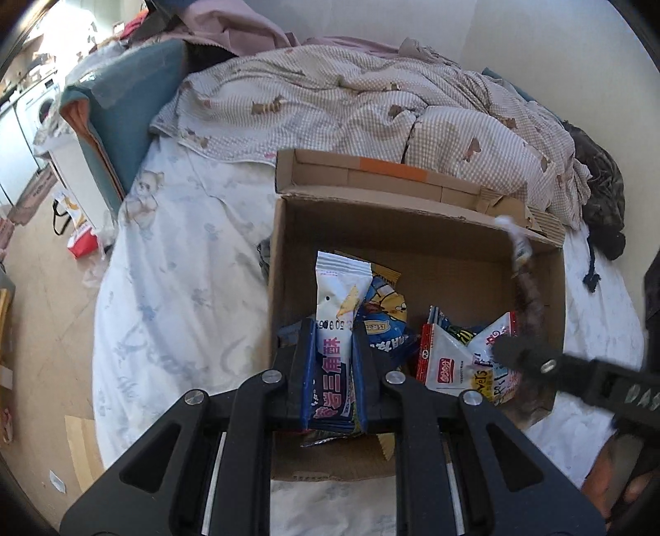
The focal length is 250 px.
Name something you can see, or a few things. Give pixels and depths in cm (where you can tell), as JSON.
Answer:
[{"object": "teal cushion", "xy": [132, 111]}, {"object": "open cardboard box", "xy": [429, 256], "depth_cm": 26.1}, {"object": "rumpled checked quilt", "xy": [371, 107], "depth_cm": 39.4}]

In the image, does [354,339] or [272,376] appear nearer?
[272,376]

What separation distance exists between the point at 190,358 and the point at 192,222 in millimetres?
186

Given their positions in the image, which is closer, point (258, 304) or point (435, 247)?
point (435, 247)

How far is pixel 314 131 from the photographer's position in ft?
1.432

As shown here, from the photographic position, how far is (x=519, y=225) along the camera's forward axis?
24.8cm

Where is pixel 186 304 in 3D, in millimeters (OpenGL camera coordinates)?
(-161, -44, -247)

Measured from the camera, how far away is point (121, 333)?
0.210m

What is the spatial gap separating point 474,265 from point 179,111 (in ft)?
2.044

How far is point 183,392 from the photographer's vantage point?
0.624 feet

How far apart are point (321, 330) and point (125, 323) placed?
0.261 metres

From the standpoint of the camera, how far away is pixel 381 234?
0.663ft

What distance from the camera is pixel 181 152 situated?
36.9 cm

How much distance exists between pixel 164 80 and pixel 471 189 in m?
0.663

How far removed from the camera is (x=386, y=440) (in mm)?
144

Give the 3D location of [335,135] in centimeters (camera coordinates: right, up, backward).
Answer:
(0.7, 23.2, -41.6)

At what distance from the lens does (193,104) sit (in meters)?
0.418

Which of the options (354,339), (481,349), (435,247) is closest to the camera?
(354,339)
